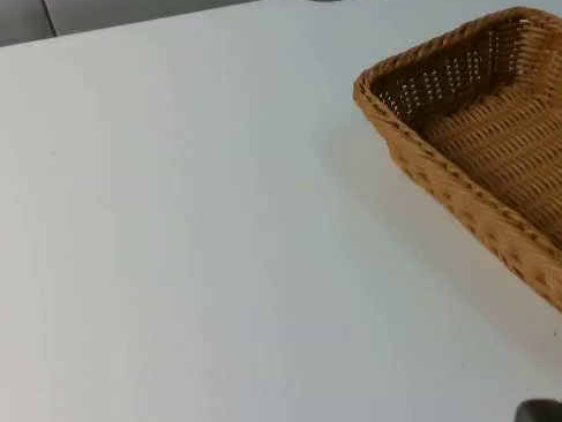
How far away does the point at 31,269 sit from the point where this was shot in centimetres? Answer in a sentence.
I'd estimate 53.8 centimeters.
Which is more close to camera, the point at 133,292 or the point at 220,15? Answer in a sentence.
The point at 133,292 is the nearer one.
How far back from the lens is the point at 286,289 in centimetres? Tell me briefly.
About 50.1 centimeters.
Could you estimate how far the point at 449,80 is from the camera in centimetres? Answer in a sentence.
I'd estimate 60.5 centimeters.
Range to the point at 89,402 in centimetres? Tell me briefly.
Somewhere near 45.2 centimeters.
